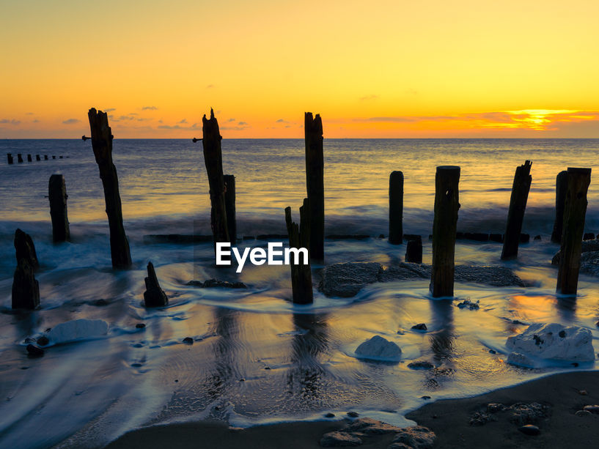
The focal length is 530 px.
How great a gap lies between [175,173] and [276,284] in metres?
33.9

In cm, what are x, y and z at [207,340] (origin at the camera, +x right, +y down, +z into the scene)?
(-113, 144, 661)

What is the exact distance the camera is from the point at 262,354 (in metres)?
6.02

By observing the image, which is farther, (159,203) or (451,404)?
(159,203)

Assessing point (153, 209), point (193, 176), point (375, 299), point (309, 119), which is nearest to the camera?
point (375, 299)

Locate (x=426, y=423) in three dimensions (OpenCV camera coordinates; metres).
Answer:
(1.01, 1.59, 4.09)

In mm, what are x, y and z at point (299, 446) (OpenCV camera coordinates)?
(1, 1637, 3831)

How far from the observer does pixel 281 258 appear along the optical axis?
12.5 meters

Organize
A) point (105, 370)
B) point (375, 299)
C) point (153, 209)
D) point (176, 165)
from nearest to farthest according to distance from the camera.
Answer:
point (105, 370)
point (375, 299)
point (153, 209)
point (176, 165)

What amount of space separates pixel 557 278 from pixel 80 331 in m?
7.73

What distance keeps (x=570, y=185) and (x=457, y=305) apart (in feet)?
8.02

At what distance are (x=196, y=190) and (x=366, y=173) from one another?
1632 centimetres

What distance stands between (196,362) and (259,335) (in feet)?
3.57

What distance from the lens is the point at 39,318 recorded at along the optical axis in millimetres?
7794

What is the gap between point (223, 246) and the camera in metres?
11.4

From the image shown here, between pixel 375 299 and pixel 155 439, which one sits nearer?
pixel 155 439

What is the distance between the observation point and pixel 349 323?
719cm

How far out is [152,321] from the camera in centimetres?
753

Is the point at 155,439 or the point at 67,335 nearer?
the point at 155,439

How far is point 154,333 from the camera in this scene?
6938mm

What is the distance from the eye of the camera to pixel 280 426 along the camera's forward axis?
419cm

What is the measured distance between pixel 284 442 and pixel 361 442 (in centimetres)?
58

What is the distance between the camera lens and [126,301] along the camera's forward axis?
8.65m
